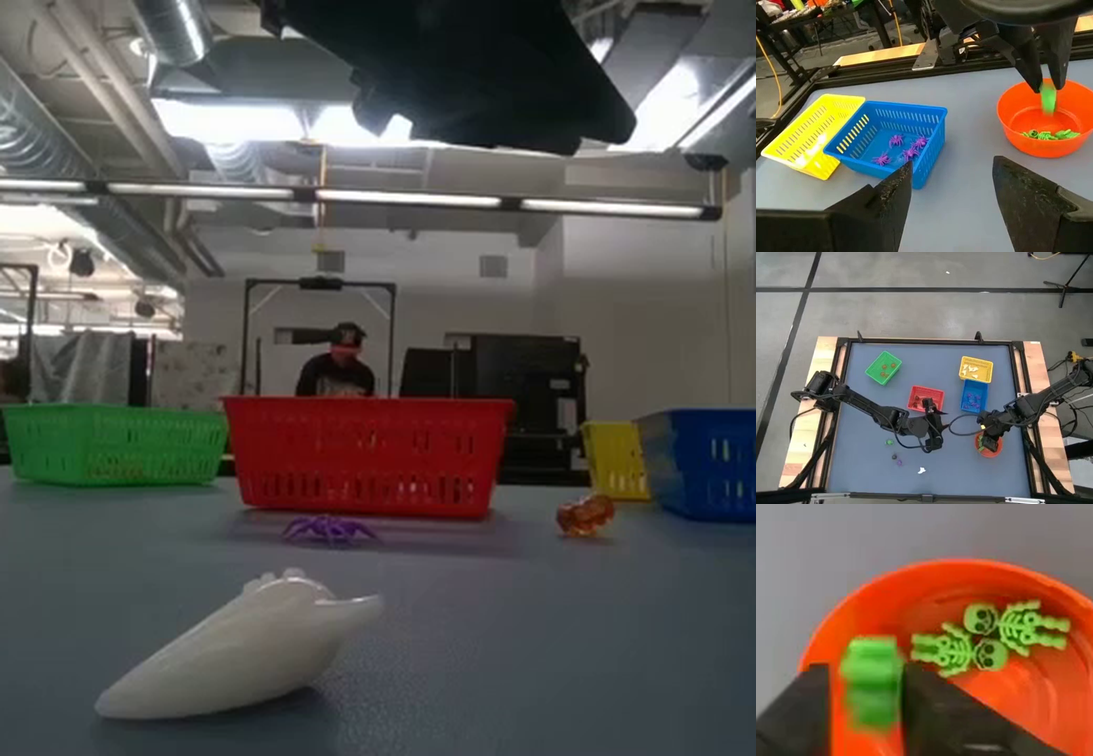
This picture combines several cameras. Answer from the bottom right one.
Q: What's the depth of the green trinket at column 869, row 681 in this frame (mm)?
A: Its depth is about 116 millimetres.
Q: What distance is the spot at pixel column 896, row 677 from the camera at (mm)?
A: Maybe 118 millimetres.
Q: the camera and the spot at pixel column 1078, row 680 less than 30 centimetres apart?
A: Yes
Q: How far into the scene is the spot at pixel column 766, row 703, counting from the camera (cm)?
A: Around 23.5 centimetres.
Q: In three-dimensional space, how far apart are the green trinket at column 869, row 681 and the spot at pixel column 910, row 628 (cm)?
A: 8.8 centimetres
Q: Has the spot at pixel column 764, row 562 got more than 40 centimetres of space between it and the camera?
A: No
